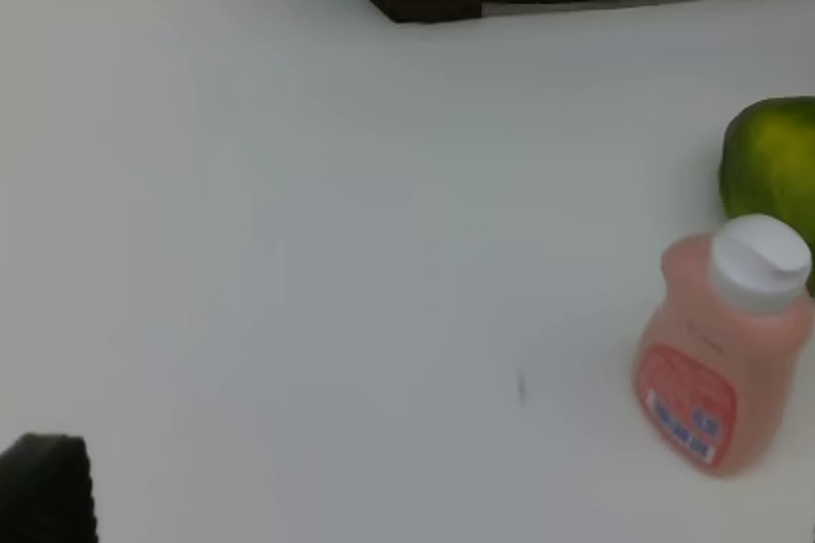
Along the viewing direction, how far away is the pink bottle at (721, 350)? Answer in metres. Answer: About 0.353 metres.
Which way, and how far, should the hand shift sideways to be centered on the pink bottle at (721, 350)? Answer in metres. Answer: 0.088 metres to the right.
